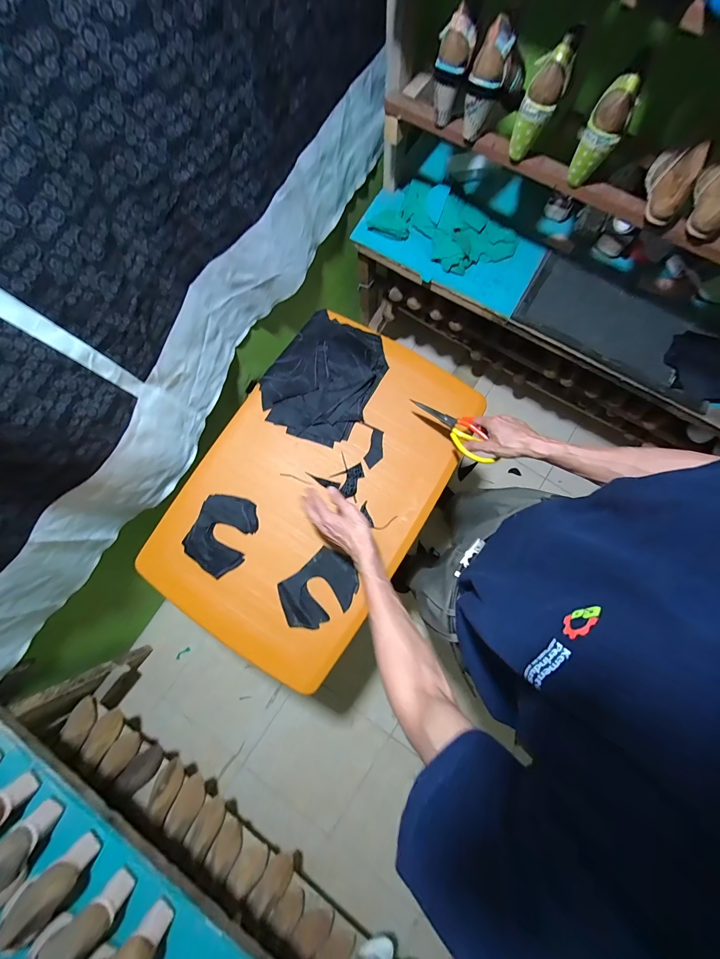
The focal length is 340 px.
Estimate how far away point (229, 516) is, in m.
0.719
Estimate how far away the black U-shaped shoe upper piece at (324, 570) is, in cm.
69.0
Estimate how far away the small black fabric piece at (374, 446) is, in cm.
76.6
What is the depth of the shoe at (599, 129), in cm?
63.9
